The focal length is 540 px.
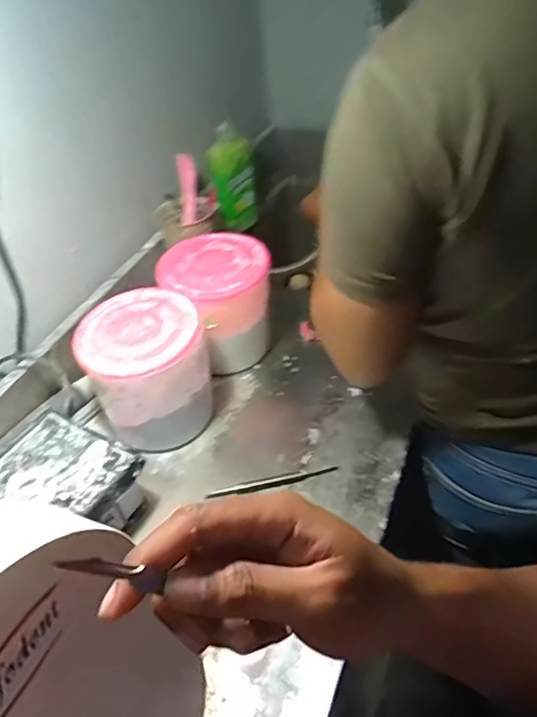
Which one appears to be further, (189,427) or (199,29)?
(199,29)

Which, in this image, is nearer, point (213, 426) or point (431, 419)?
point (431, 419)

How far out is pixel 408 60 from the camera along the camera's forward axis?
0.372 meters

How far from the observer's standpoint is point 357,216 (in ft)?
1.450

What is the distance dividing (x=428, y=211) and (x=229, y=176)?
0.715 meters

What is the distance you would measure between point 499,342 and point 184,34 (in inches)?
52.06

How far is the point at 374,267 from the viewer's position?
463 millimetres

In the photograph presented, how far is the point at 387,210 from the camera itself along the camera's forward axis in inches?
16.47

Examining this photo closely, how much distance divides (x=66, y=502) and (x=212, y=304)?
31.0cm

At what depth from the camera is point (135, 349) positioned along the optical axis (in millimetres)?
655

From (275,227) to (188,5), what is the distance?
600 mm

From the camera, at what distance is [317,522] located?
0.812ft

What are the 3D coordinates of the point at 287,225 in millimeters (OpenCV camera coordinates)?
(45, -317, 1299)

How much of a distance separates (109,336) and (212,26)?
41.13 inches

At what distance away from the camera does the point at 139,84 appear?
161.7 centimetres

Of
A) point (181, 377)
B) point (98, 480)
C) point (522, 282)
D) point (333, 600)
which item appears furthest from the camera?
point (181, 377)

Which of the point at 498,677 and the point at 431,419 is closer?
the point at 498,677

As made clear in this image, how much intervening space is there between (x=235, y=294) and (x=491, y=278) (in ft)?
1.132

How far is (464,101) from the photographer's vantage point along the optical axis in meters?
0.371

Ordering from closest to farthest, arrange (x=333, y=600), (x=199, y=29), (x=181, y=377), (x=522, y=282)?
(x=333, y=600) → (x=522, y=282) → (x=181, y=377) → (x=199, y=29)

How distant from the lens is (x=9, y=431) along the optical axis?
28.39 inches

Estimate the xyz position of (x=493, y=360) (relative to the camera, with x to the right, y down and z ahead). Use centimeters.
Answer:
(23.4, 0.3, 56.6)

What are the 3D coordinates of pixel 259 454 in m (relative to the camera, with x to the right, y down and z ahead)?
(-0.012, 0.128, 0.722)
